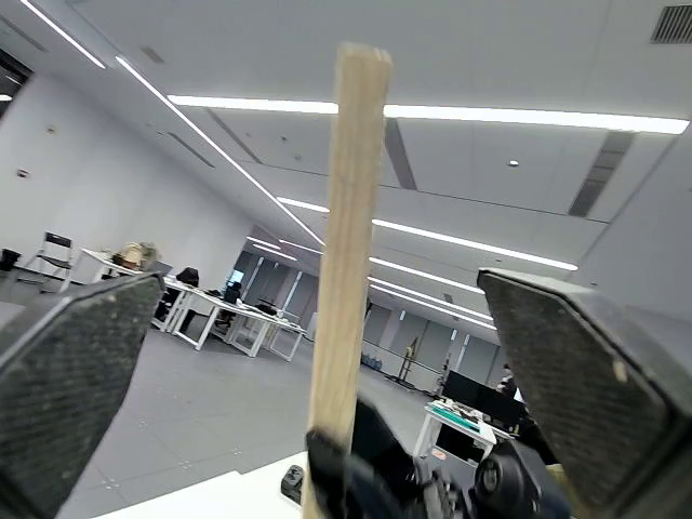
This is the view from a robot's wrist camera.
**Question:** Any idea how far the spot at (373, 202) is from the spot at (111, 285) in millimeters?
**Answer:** 95 mm.

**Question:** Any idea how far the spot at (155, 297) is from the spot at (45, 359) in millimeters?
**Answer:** 32 mm.

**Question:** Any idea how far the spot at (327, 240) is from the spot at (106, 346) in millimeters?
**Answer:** 84 mm.

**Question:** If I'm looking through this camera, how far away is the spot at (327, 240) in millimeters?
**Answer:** 137 mm.

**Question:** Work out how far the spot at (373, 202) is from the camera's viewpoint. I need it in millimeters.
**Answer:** 136 mm.

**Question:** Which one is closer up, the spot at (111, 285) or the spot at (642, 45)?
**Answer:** The spot at (111, 285).

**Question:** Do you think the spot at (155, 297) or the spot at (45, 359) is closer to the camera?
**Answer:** The spot at (45, 359).

